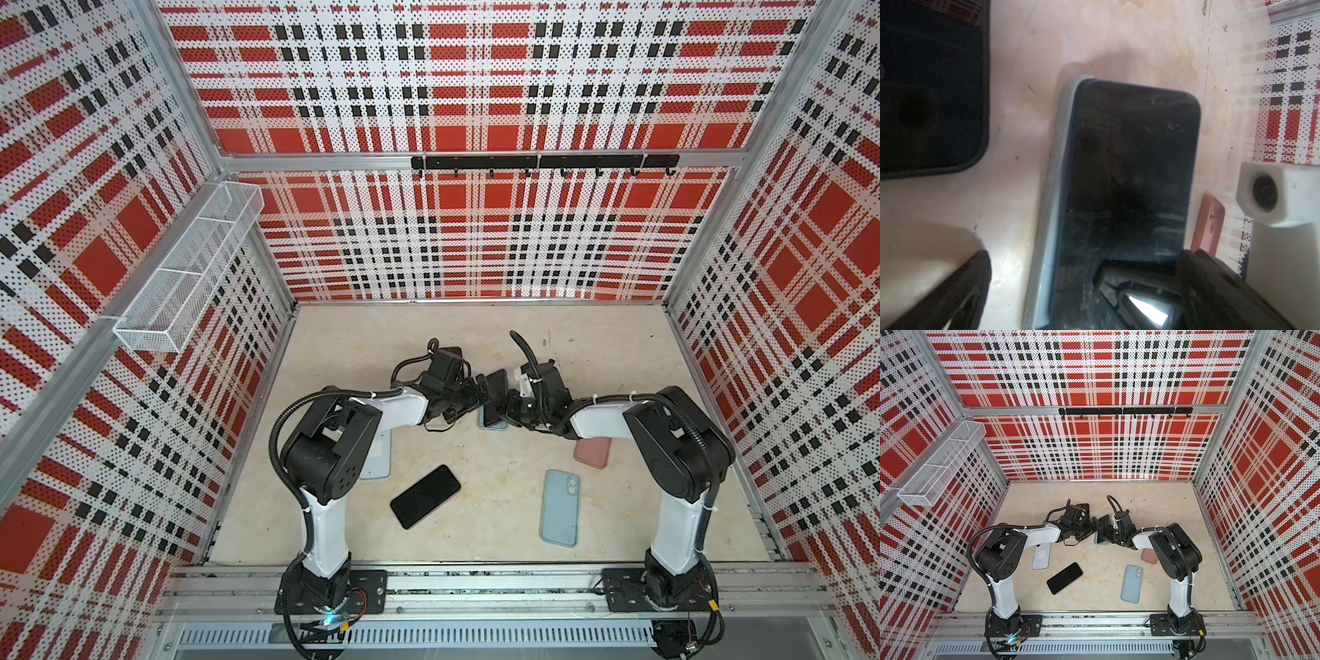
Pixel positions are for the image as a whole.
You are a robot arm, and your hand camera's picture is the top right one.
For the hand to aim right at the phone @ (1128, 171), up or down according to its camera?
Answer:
The gripper should go up.
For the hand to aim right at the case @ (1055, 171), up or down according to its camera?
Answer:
The gripper should go up.
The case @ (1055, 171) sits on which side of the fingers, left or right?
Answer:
I'm going with left.
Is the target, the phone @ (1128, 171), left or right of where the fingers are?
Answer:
Hmm, right.
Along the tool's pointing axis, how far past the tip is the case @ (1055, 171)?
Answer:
Something like 0.039 m.
